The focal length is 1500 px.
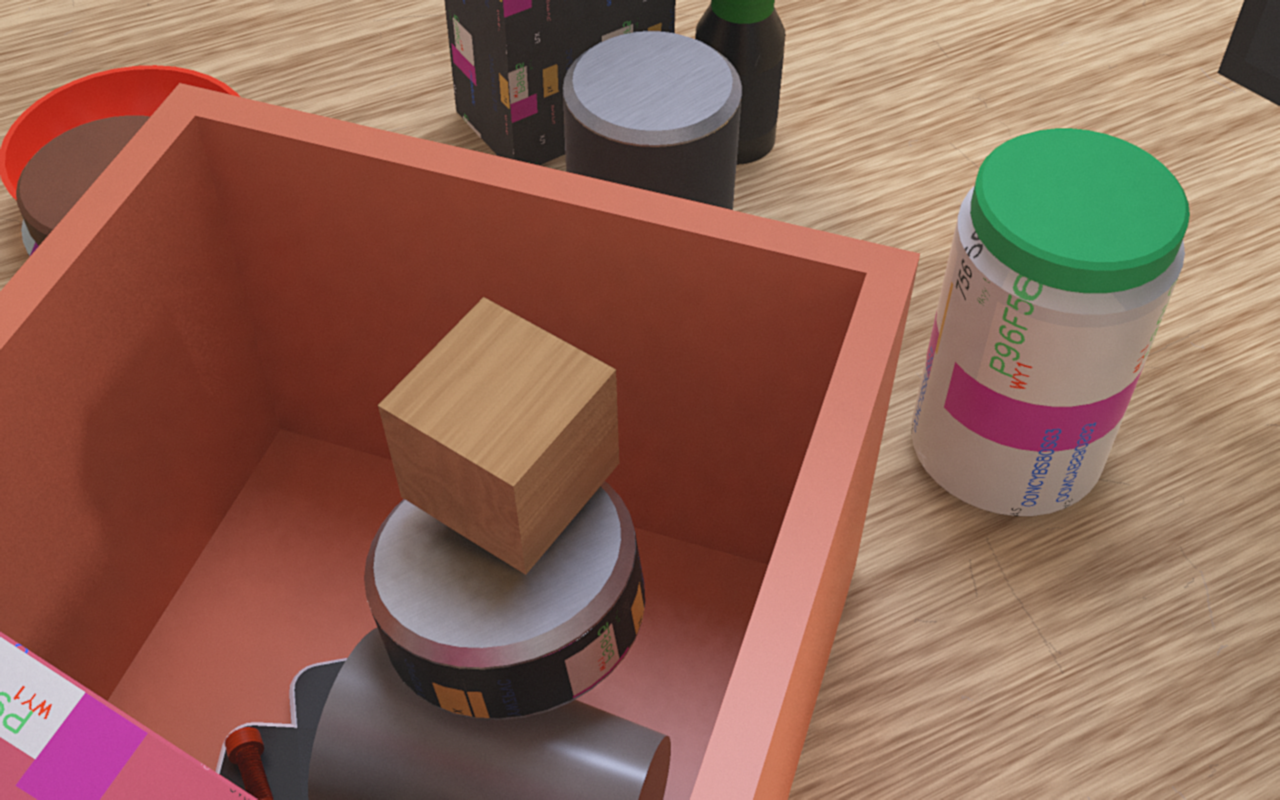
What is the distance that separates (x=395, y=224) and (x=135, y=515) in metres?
0.141

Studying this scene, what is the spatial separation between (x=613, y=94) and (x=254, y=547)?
232 millimetres

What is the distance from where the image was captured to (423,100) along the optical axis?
2.575 ft

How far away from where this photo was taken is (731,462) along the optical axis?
553mm

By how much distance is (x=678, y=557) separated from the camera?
1.953 ft

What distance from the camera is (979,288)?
53.6 centimetres

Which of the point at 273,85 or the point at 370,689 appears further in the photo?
the point at 273,85

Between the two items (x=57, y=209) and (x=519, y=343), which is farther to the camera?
(x=57, y=209)

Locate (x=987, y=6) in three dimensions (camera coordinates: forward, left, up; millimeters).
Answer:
(843, -195, 221)

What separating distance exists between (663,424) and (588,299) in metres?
0.062

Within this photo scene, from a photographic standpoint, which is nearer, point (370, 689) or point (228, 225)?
point (370, 689)

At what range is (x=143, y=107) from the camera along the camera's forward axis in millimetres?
745

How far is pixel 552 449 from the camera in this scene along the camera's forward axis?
16.75 inches

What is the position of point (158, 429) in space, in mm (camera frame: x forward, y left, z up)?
(538, 172, -11)

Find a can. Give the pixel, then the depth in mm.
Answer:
[505, 615], 443 mm

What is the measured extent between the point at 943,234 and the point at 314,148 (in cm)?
33.6

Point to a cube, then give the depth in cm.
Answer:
(503, 433), 42.5 cm

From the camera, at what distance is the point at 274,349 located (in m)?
0.595

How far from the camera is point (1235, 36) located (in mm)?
587
